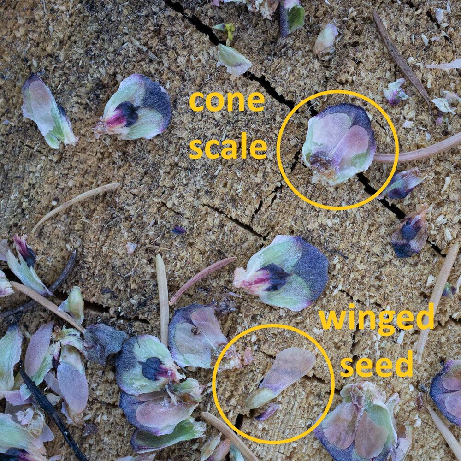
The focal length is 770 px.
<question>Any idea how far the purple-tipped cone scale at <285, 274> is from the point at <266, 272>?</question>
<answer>That's roughly 0.4 centimeters.</answer>
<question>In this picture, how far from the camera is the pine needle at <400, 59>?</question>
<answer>Somewhere near 16.0 centimeters.</answer>
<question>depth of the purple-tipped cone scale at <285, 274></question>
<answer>The depth is 15.8 centimeters.</answer>
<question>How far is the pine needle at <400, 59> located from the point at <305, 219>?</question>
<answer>It's about 3.8 centimeters.</answer>
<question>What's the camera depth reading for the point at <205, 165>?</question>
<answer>Maybe 16.0 centimeters.</answer>
